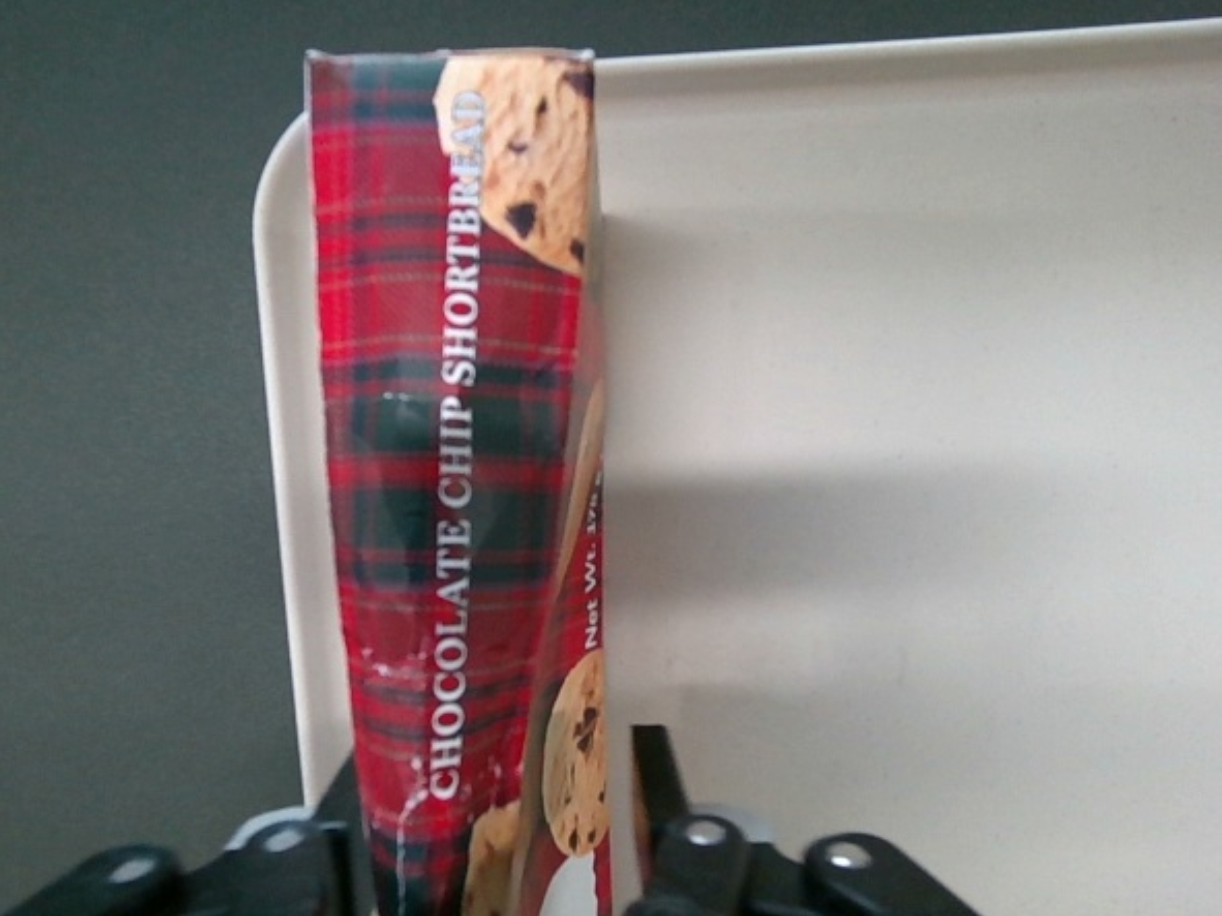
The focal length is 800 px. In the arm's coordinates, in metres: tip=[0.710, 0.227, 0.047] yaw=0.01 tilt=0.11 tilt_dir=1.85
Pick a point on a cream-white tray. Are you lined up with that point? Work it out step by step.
Cream-white tray: pixel (892, 404)
Going straight down, the gripper lands at: (507, 753)
Gap right in the picture: about 0.089 m
Gap up in the picture: about 0.072 m
Picture right, in the arm's axes = (cos(yaw), sin(yaw)) = (cos(0.01), sin(0.01)) = (1.000, 0.010)
Picture up, in the arm's axes = (-sin(yaw), cos(yaw)) = (-0.010, 1.000)
Move = gap right * picture right + gap up * picture up = 0.089 * (1.000, 0.010) + 0.072 * (-0.010, 1.000) = (0.088, 0.073) m
Goal = tip + move = (0.710, 0.227) + (0.088, 0.073) = (0.798, 0.300) m
Length of the move = sqrt(0.088^2 + 0.073^2) = 0.114 m
Lined up (within 0.02 m)? 0.114 >= 0.02, so no
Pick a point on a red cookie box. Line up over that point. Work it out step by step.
Red cookie box: pixel (447, 509)
Going straight down, the gripper lands at: (507, 753)
Gap right in the picture: about -0.001 m
Gap up in the picture: about 0.054 m
Picture right, in the arm's axes = (cos(yaw), sin(yaw)) = (cos(0.01), sin(0.01)) = (1.000, 0.010)
Picture up, in the arm's axes = (-sin(yaw), cos(yaw)) = (-0.010, 1.000)
Move = gap right * picture right + gap up * picture up = -0.001 * (1.000, 0.010) + 0.054 * (-0.010, 1.000) = (-0.002, 0.054) m
Goal = tip + move = (0.710, 0.227) + (-0.002, 0.054) = (0.708, 0.281) m
Length of the move = sqrt((-0.002)^2 + 0.054^2) = 0.054 m
Lined up already (within 0.02 m)? 0.054 >= 0.02, so no
